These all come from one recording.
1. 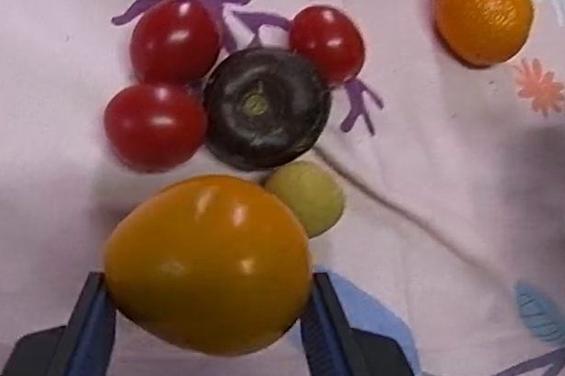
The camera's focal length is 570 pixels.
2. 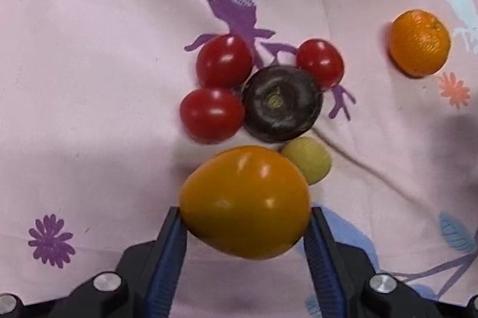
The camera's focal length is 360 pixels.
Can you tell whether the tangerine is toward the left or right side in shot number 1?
right
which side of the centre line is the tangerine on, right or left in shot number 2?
right
